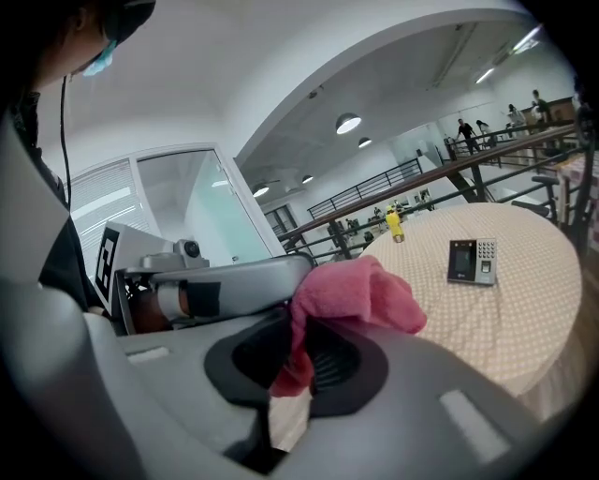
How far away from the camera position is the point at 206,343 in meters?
0.052

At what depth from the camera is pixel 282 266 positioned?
0.080 meters

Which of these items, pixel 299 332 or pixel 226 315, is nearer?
pixel 226 315

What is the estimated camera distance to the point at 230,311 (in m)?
0.070

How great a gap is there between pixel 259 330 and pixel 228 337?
1.7cm

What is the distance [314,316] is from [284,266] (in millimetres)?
43

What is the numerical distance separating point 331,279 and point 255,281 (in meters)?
0.051

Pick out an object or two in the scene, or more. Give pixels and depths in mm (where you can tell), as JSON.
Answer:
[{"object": "yellow bottle", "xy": [396, 225]}, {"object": "pink cloth", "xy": [352, 291], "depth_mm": 86}]

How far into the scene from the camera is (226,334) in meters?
0.061

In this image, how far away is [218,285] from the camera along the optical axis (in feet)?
0.226

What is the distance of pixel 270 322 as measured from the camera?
0.258 feet

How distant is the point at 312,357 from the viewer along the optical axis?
0.301ft

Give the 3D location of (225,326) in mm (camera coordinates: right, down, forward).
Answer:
(-43, 49, 67)

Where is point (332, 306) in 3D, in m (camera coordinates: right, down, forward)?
(0.021, 0.043, 0.086)

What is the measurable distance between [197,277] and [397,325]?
14.6cm

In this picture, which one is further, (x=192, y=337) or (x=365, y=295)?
(x=365, y=295)

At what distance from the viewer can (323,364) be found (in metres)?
0.077
